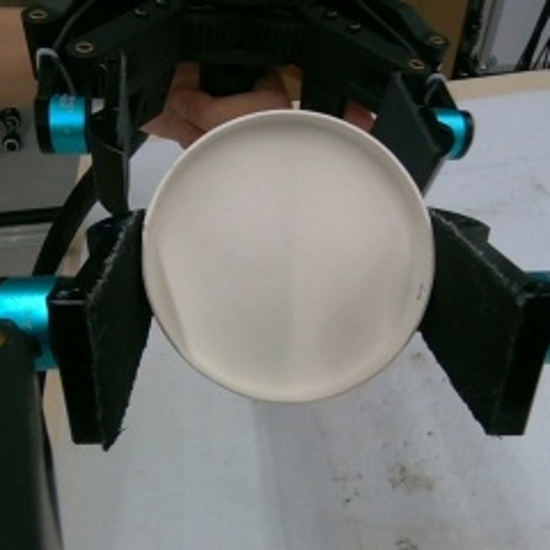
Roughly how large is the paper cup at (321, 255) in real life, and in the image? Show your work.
True size ≈ 5.5 cm
Edge pixels: (143, 255), (434, 255)
Size in pixels = 434 - 143 = 291 px
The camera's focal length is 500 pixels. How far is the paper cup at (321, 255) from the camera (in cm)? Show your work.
Distance from the camera = focal length × true size / size in pixels = 500 × 5.5 / 291 = 9.5 cm
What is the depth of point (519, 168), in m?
0.433
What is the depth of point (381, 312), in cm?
9.8
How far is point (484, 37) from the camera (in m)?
1.824
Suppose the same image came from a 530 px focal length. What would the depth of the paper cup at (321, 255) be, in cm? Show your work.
Distance from the camera = focal length × true size / size in pixels = 530 × 5.5 / 291 = 10.0 cm
